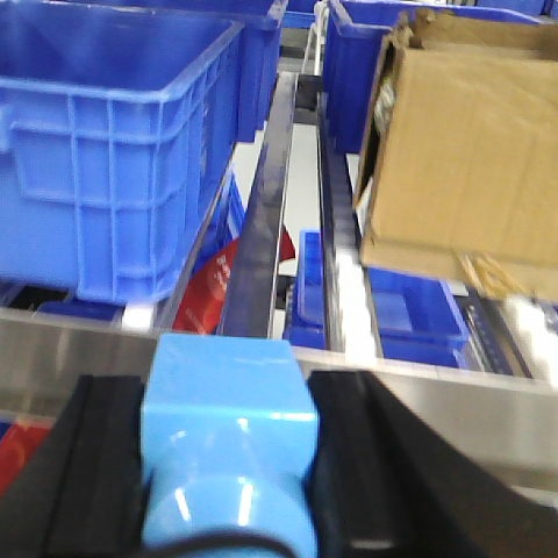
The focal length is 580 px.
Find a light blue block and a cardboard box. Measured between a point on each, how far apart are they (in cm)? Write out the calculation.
Light blue block: at (229, 401), depth ≈ 9.2 cm
Cardboard box: at (485, 152), depth ≈ 43.7 cm
Offset in the image plane ≈ 22.2 cm
Depth offset = 43.7 - 9.2 = 34.5 cm
Total distance = √(offset in the image plane² + depth offset²) = √(22.2² + 34.5²) = 41.0 cm
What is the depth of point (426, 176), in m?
0.46
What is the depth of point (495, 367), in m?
0.46
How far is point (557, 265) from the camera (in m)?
0.46
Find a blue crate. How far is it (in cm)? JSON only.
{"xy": [50, 140], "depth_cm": 37.9}
